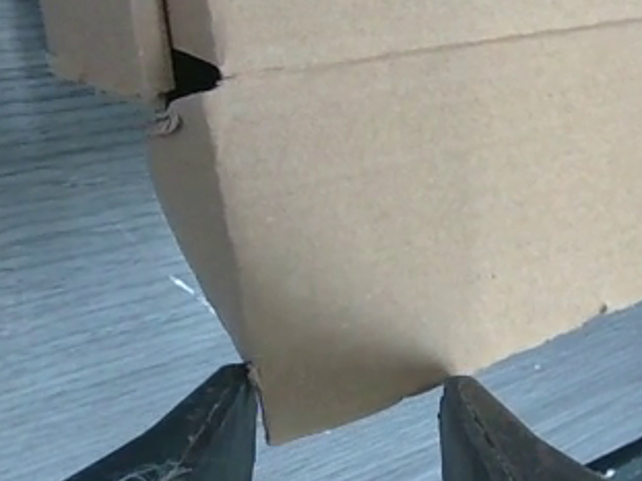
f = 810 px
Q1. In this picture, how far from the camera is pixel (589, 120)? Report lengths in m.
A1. About 0.157 m.

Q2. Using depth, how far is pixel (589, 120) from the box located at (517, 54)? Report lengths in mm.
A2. They're about 23 mm apart.

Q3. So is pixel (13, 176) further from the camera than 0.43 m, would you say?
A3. No.

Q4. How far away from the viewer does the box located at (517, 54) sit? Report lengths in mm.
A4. Roughly 146 mm from the viewpoint.

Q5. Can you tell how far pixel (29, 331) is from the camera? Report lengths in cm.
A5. It's about 20.0 cm away.

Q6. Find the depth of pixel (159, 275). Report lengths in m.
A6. I'd say 0.214 m.

